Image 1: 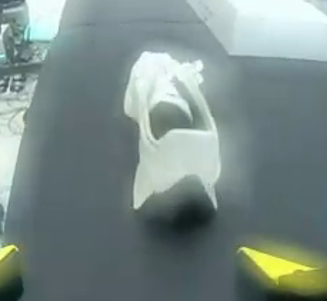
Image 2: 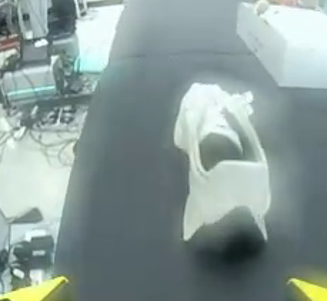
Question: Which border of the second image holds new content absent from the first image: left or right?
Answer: Left

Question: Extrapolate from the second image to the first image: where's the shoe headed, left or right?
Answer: Left

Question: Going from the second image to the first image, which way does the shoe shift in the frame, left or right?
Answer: Left

